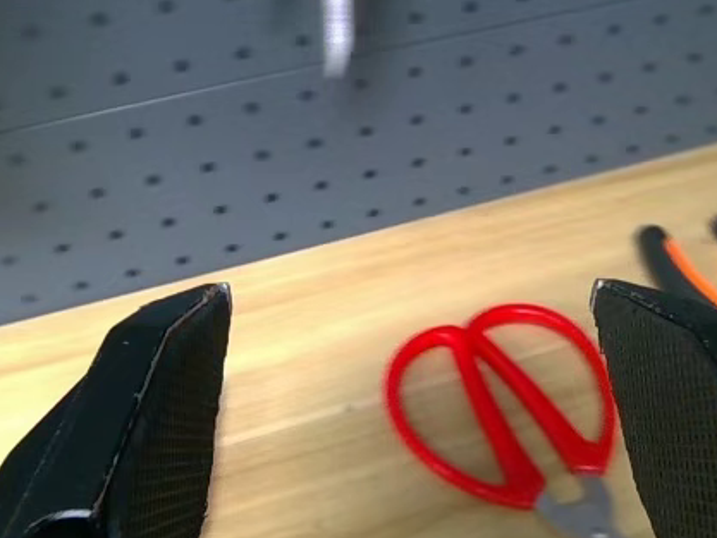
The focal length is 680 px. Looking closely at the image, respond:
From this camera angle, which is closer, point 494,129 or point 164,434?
point 164,434

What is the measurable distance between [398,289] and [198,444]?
0.241m

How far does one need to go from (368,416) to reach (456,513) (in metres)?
0.051

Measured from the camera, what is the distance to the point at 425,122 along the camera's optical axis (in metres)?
0.351

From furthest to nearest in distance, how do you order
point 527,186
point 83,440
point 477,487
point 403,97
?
point 527,186 > point 403,97 > point 477,487 > point 83,440

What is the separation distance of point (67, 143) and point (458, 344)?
0.655 ft

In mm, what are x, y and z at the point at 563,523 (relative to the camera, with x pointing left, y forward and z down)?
(-70, 234, 87)

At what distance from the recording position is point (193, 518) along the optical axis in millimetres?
80

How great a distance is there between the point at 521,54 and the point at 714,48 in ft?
0.386

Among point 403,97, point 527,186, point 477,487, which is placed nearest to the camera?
point 477,487

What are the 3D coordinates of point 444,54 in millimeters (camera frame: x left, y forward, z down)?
(-42, 327, -105)

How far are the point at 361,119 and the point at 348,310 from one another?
98 millimetres

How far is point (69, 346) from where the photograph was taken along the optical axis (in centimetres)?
31.6

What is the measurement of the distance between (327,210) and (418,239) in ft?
0.188

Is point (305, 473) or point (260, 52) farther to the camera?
point (260, 52)

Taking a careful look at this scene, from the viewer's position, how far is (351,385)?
0.935 feet

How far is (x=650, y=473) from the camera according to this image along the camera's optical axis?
8.9 centimetres

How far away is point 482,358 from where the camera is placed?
29.0 centimetres

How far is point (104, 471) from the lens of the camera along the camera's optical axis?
2.43 inches

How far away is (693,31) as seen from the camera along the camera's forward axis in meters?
0.356

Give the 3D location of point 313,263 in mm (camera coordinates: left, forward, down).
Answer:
(22, 336, -3)

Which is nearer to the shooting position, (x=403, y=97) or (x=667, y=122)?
(x=403, y=97)

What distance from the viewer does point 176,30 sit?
0.935 feet
